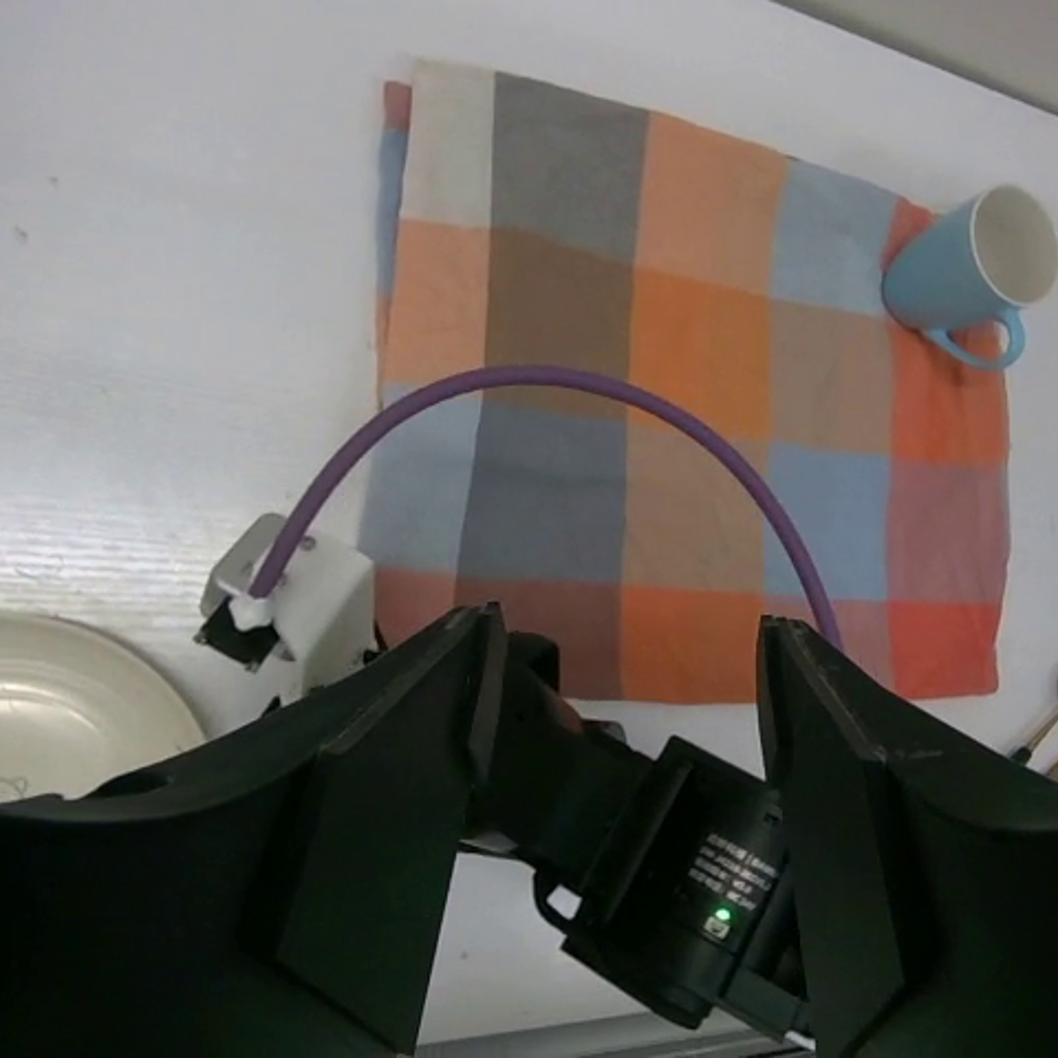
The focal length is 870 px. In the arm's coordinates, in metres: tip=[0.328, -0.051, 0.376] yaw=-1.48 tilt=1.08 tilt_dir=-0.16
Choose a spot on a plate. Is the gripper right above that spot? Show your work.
Plate: pixel (58, 710)
Going straight down, the gripper lands at: (369, 645)
Error right in the image ≈ -0.143 m
Error up in the image ≈ -0.034 m
Image right, in the arm's axes = (cos(yaw), sin(yaw)) = (cos(-1.48), sin(-1.48)) = (0.091, -0.996)
Image up, in the arm's axes = (-sin(yaw), cos(yaw)) = (0.996, 0.091)
Move = error right × image right + error up × image up = -0.143 × (0.091, -0.996) + (-0.034) × (0.996, 0.091) = (-0.047, 0.139) m
New position = tip + move = (0.328, -0.051) + (-0.047, 0.139) = (0.281, 0.088) m
Length of the move = √((-0.047)² + 0.139²) = 0.147 m
Lined up (within 0.02 m)? 0.147 ≥ 0.02, so no
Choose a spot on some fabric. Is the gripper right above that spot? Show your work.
Fabric: pixel (574, 230)
Going straight down, the gripper lands at: (369, 645)
Error right in the image ≈ 0.104 m
Error up in the image ≈ 0.255 m
Image right, in the arm's axes = (cos(yaw), sin(yaw)) = (cos(-1.48), sin(-1.48)) = (0.091, -0.996)
Image up, in the arm's axes = (-sin(yaw), cos(yaw)) = (0.996, 0.091)
Move = error right × image right + error up × image up = 0.104 × (0.091, -0.996) + 0.255 × (0.996, 0.091) = (0.263, -0.080) m
New position = tip + move = (0.328, -0.051) + (0.263, -0.080) = (0.591, -0.131) m
Length of the move = √(0.263² + (-0.080)²) = 0.275 m
Lined up (within 0.02 m)? 0.275 ≥ 0.02, so no
